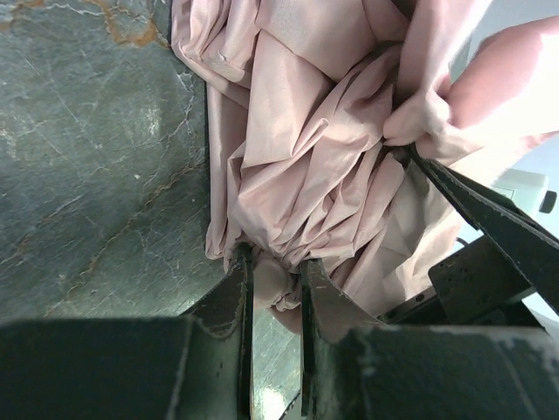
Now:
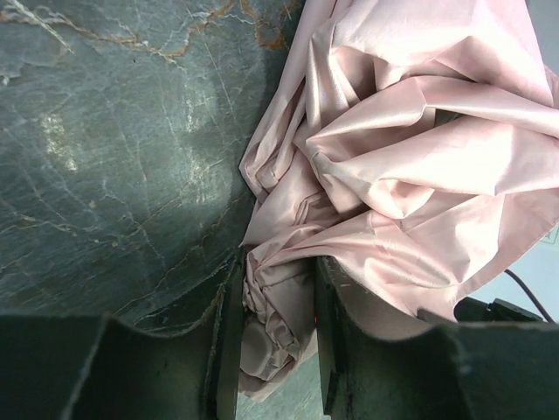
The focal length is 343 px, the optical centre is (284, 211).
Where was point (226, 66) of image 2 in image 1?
[64, 76]
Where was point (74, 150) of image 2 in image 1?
out of view
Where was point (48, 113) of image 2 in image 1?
out of view
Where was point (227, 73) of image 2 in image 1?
[68, 86]
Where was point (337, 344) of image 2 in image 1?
on the gripper
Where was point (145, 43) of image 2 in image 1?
out of view
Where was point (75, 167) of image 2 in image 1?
out of view
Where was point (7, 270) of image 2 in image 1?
out of view
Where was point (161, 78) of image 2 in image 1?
out of view
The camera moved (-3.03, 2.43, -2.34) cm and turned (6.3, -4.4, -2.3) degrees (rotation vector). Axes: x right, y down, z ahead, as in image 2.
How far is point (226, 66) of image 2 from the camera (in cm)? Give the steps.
Match in image 1: (64, 76)
Lens distortion: small
With the camera's turn undone = (64, 76) rotated by (-6.3, 4.4, 2.3) degrees = (111, 115)
Shift in x = 111 - 226 = -115 px
Pixels from centre = 111 - 284 = -173 px
Depth = (focal length * move right - pixels from centre * move ahead) / shift = (343 * (-3.03) - (-173) * (-2.34)) / (-115) = (-1039.29 - 404.82) / (-115) = -1444.11 / (-115) = 12.6 cm
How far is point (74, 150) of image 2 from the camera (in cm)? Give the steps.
Match in image 1: out of view, so can't triangulate
Depth ≈ 9.2 cm
